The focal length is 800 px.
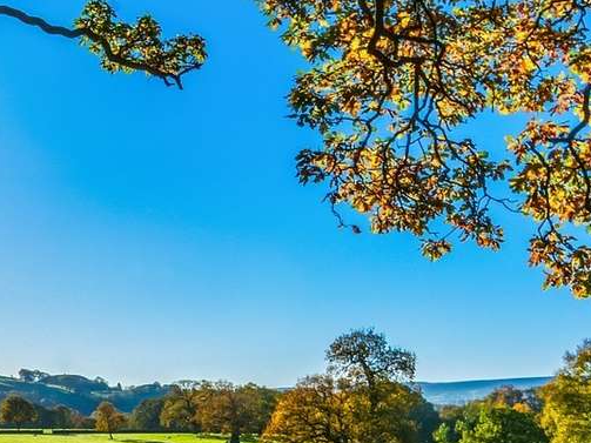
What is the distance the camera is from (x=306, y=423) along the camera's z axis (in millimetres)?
63929

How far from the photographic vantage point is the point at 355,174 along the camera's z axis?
11104 millimetres

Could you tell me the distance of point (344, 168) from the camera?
11068 millimetres

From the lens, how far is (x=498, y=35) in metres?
11.8

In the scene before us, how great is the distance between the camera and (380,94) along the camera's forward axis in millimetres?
11121

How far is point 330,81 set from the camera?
36.7 ft

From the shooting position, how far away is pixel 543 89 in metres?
11.9

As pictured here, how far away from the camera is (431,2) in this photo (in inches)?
442

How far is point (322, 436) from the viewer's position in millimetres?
63553
